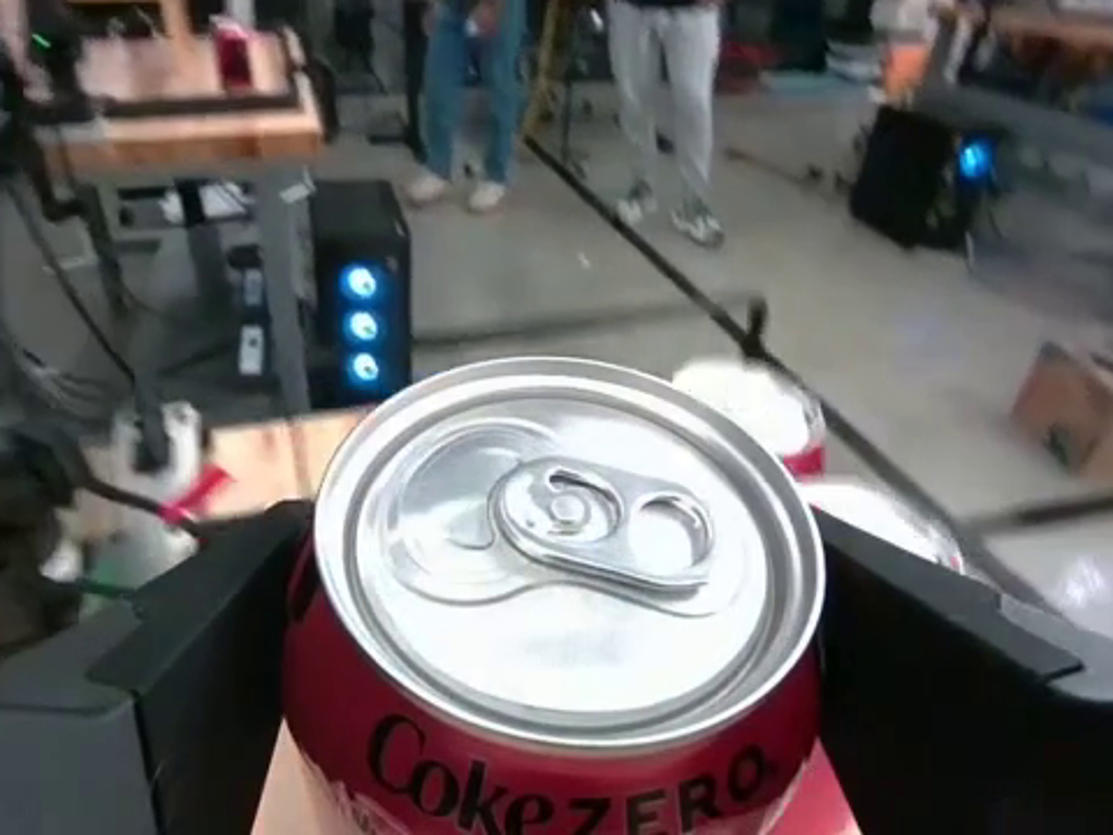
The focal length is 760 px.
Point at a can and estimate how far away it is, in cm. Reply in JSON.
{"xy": [550, 659], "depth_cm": 7.1}
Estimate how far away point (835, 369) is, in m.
2.203
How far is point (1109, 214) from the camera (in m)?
2.696
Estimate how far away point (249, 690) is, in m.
0.081
